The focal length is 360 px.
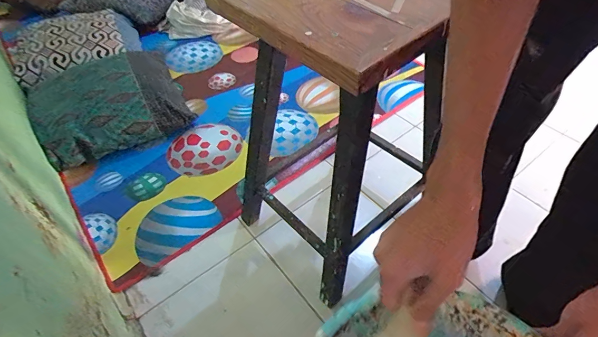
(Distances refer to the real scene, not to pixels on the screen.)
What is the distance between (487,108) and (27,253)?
1.867ft

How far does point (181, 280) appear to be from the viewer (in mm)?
802

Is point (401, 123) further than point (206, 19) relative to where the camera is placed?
No

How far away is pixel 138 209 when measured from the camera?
89.8 centimetres

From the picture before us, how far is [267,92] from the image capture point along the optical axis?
0.608 metres

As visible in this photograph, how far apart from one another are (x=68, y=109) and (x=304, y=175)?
2.299 ft

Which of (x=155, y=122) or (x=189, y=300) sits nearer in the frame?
(x=189, y=300)

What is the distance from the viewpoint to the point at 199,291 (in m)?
0.795

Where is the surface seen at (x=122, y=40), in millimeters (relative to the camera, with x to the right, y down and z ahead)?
(-680, -493, 1373)

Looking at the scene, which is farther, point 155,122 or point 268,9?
point 155,122

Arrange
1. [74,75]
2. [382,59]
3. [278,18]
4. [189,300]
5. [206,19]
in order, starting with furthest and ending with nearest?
1. [206,19]
2. [74,75]
3. [189,300]
4. [278,18]
5. [382,59]

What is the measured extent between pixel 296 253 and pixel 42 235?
48.4 cm

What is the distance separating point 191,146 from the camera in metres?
1.064

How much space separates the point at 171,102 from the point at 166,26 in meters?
0.500

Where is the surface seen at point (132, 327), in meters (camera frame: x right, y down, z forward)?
(-0.338, 0.322, 0.723)

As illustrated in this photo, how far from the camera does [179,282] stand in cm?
79.9

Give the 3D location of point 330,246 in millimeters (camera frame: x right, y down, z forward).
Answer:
(58, 142, 644)

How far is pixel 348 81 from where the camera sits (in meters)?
0.371

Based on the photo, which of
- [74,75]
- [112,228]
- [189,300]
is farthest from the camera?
[74,75]

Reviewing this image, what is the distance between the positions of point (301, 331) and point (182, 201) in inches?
17.41

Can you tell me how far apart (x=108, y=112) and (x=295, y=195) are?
1.962 feet

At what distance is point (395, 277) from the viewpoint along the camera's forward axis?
1.037 feet

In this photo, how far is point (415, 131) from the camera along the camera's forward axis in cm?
106.1
